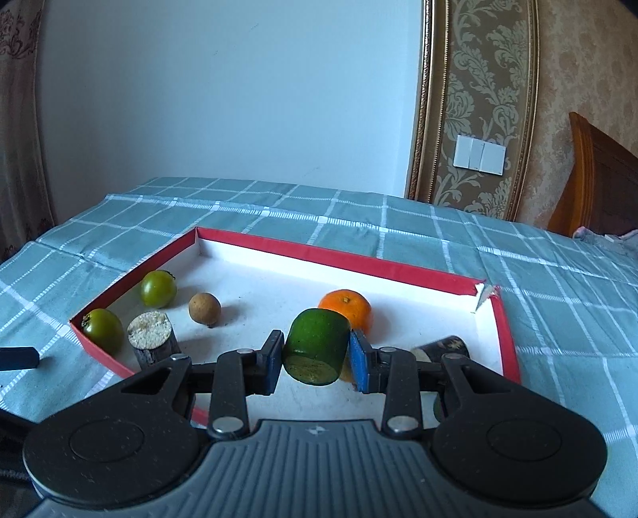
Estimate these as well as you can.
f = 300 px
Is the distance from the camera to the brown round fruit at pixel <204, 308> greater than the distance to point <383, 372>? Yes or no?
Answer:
Yes.
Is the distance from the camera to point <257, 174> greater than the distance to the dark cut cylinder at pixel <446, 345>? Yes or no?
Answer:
Yes.
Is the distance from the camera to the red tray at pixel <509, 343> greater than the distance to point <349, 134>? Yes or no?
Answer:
No.
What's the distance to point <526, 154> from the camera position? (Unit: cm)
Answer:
Point <526, 154> sits about 68.7 centimeters away.
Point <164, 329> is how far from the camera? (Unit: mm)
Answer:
That's 181 millimeters.
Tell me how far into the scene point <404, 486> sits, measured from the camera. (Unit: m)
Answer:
I'd say 0.039 meters.
